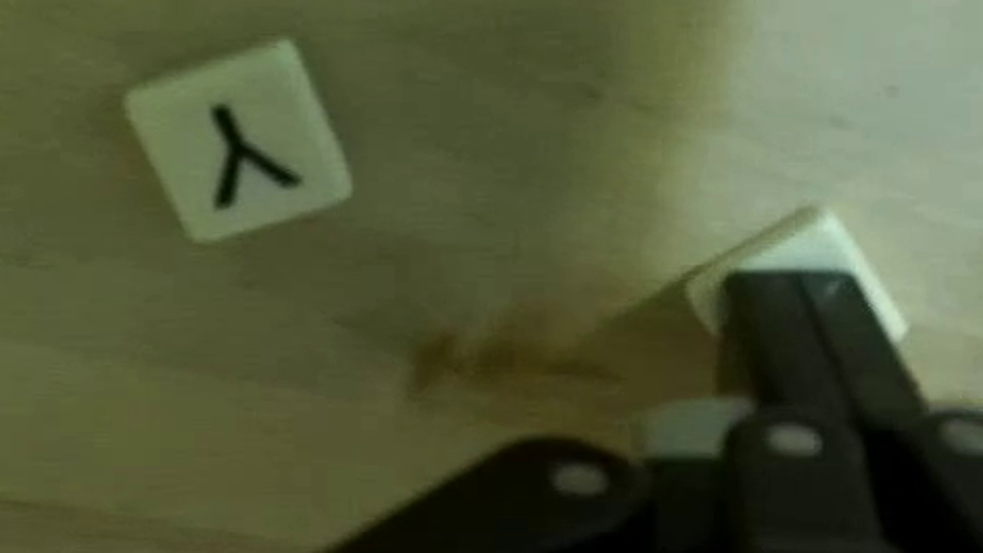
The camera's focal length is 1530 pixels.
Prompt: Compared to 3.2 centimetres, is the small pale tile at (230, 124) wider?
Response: nope

